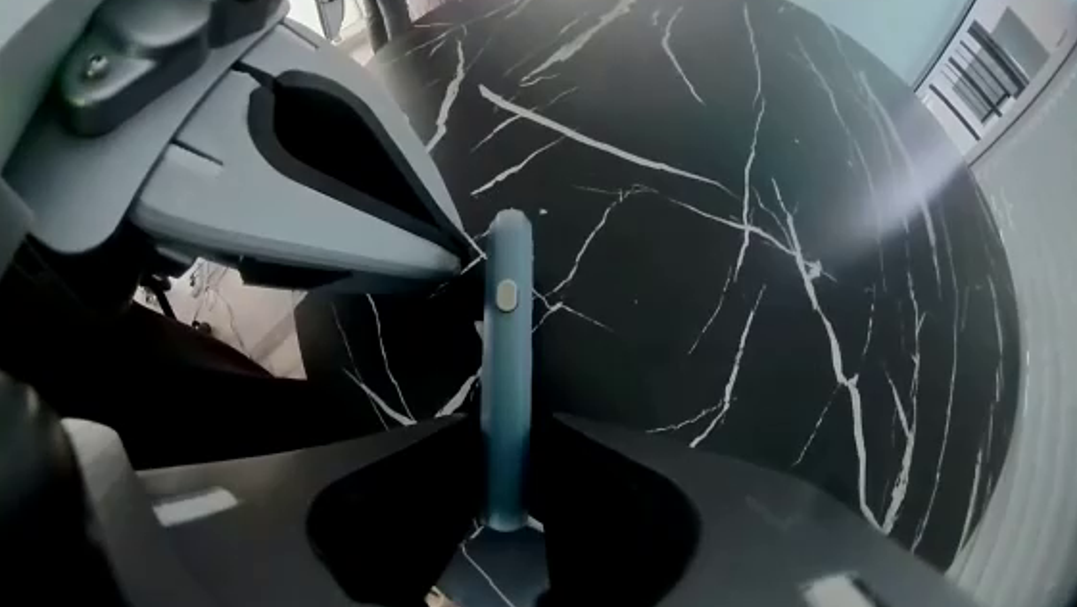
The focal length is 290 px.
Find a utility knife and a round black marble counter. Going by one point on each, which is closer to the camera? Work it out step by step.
Utility knife: at (507, 362), depth ≈ 9.7 cm
Round black marble counter: at (766, 210), depth ≈ 13.4 cm
Compare the depths: 9.7 < 13.4
Closer to the camera: utility knife
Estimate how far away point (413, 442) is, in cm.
7.3
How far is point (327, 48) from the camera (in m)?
0.08
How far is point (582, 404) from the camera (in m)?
0.11
